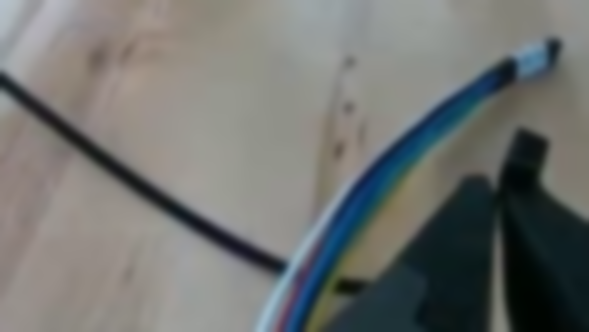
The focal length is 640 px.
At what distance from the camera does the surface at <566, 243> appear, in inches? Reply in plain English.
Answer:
2.9 in or so.
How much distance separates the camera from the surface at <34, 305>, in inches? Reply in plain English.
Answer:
About 7.5 in from the camera.
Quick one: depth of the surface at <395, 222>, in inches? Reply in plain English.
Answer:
Roughly 7.6 in.
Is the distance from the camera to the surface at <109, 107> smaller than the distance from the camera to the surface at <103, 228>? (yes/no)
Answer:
No
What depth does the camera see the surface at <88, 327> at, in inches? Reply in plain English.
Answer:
Around 7.3 in.
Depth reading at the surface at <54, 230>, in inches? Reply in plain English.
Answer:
8.2 in or so.
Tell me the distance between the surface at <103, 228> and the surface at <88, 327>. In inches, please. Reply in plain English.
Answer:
Straight line: 1.3 in.
